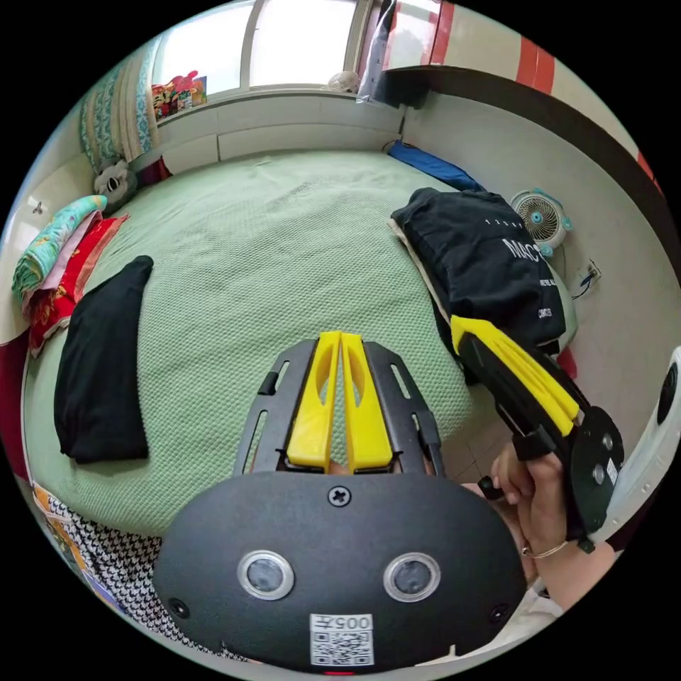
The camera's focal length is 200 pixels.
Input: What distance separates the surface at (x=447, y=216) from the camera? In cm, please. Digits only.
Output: 38.4
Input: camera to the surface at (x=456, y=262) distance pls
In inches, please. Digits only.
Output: 13.4
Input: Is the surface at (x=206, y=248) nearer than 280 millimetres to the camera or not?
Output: No
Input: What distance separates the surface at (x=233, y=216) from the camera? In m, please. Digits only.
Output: 0.444
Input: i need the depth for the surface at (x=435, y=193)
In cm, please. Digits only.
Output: 41.4
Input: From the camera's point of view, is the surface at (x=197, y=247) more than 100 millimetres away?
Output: Yes
